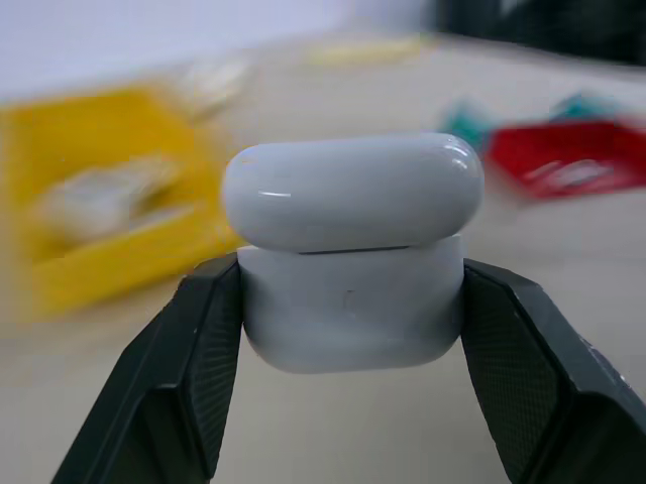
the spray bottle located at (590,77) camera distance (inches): Not in view.
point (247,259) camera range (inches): 3.5
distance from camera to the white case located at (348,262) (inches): 3.3
